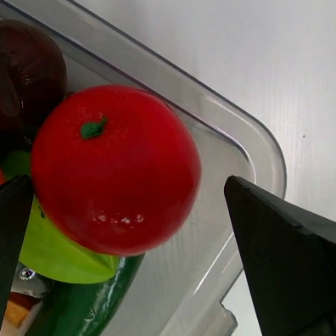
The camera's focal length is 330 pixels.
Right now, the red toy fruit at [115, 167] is 0.029m from the gripper tips.
